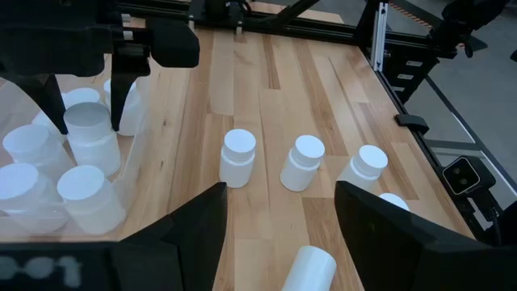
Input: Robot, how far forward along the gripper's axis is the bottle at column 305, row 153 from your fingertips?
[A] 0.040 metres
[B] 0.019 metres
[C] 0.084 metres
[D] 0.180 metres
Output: D
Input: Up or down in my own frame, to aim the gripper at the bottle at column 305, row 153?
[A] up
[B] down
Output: B
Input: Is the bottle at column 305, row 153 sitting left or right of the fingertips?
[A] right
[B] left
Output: A
